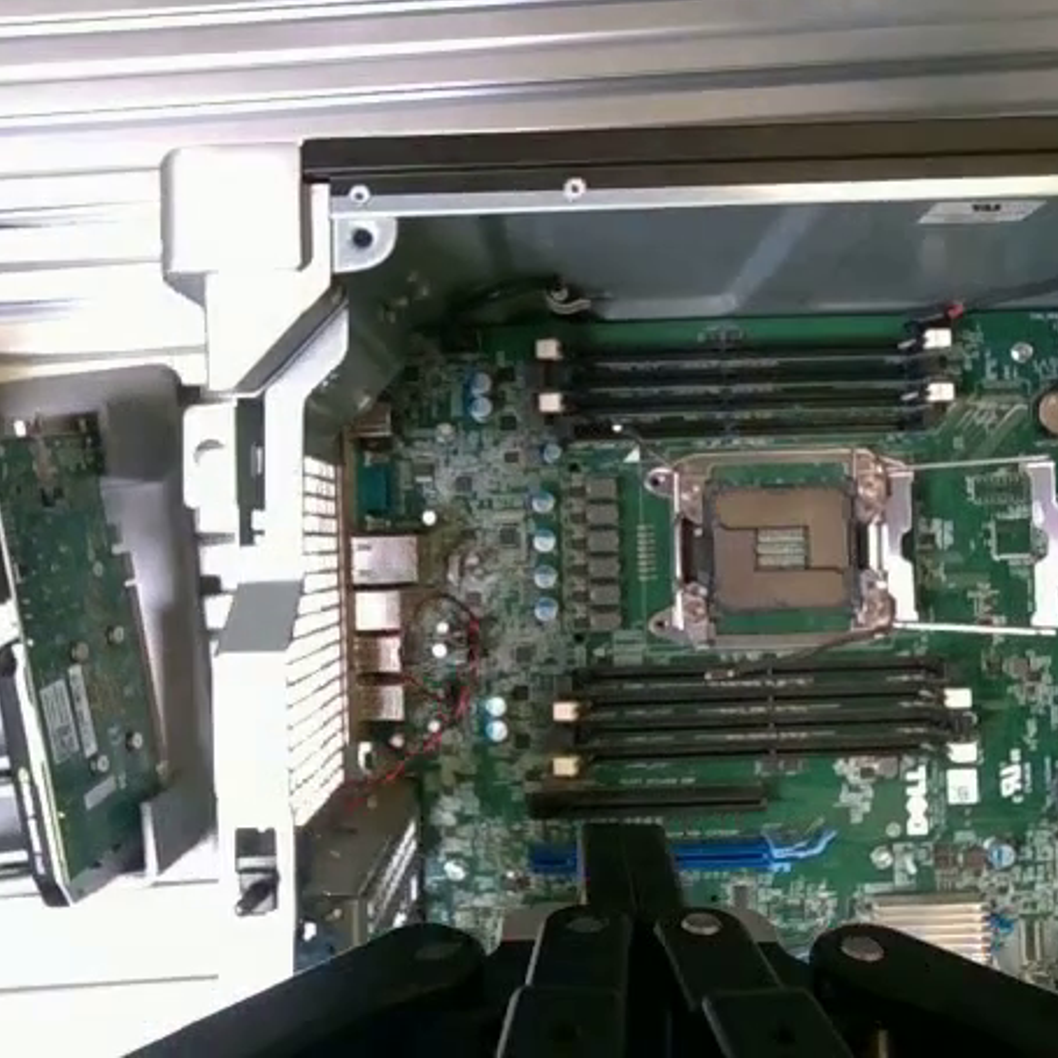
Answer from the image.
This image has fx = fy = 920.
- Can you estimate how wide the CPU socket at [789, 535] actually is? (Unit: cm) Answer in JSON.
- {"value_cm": 8.7}
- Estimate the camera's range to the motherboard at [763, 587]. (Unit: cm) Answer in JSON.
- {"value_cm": 35.6}
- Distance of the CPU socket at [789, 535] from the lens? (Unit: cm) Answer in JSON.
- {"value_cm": 35.8}
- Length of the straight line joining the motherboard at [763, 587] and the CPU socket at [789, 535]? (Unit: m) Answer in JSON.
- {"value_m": 0.022}
